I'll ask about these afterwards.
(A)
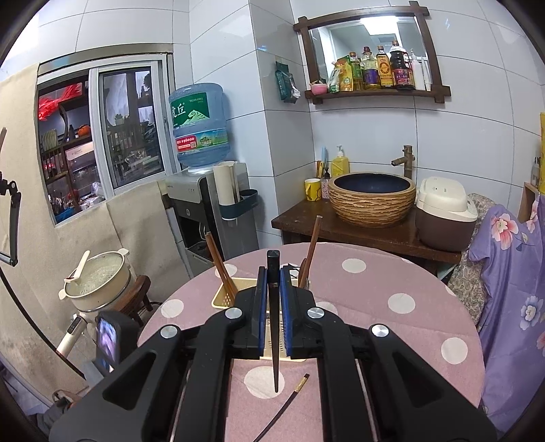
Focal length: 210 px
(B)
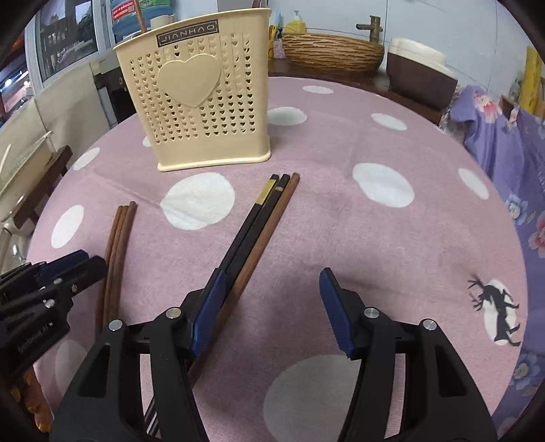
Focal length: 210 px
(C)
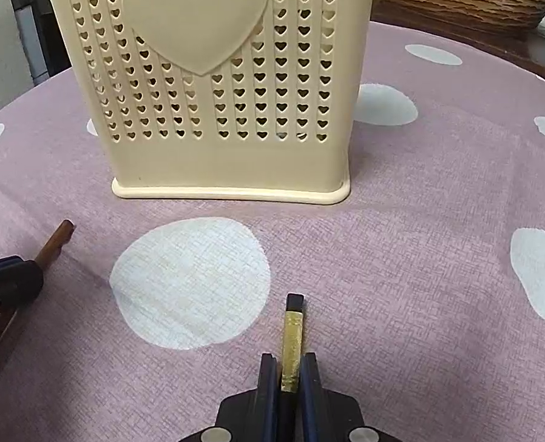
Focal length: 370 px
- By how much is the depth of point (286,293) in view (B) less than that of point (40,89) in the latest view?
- 24.1 centimeters
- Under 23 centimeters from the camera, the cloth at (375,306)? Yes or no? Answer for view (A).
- no
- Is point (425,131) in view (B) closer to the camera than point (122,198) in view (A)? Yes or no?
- yes
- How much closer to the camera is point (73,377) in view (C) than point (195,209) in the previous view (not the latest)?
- 5.1 centimeters
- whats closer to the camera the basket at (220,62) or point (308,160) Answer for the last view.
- the basket at (220,62)
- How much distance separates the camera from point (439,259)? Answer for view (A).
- 51.7 centimeters
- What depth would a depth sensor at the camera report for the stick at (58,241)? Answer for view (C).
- 17.4 centimeters
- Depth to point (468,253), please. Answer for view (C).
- 16.1 centimeters
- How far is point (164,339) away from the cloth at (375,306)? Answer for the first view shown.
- 46.7 centimeters
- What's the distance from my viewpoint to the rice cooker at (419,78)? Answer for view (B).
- 36.1 centimeters
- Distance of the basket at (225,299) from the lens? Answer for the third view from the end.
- 31.7 centimeters
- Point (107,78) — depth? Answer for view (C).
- 15.0 centimeters
